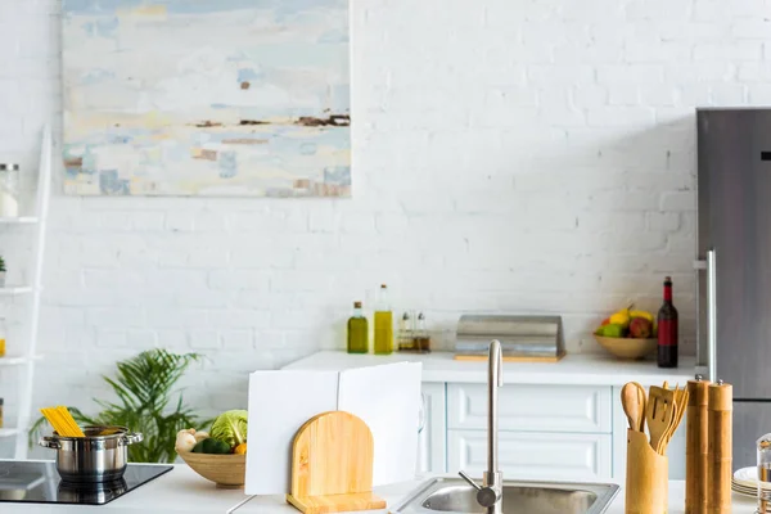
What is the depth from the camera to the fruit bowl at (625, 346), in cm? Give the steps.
Edges: (594, 337), (656, 340)
Actual size across the line of sight: about 24.2 cm
Size in pixels = sqrt((656 - 594)^2 + (340 - 337)^2) = 62 px
Focal length: about 1080 px
Distance = focal length * actual size / size in pixels = 1080 * 24.2 / 62 = 421.5 cm
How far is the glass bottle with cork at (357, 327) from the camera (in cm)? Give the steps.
Edges: (358, 301), (357, 353)
Actual size across the line of sight: about 21.7 cm
Size in pixels = sqrt((358 - 357)^2 + (353 - 301)^2) = 52 px
Distance = focal length * actual size / size in pixels = 1080 * 21.7 / 52 = 450.7 cm
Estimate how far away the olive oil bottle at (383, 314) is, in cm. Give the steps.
Edges: (383, 283), (383, 354)
Actual size across the line of sight: about 29.3 cm
Size in pixels = 354 - 283 = 71 px
Distance = focal length * actual size / size in pixels = 1080 * 29.3 / 71 = 445.7 cm
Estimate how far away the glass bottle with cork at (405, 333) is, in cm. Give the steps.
Edges: (405, 311), (405, 351)
Actual size across the line of sight: about 16.6 cm
Size in pixels = 351 - 311 = 40 px
Distance = focal length * actual size / size in pixels = 1080 * 16.6 / 40 = 448.2 cm
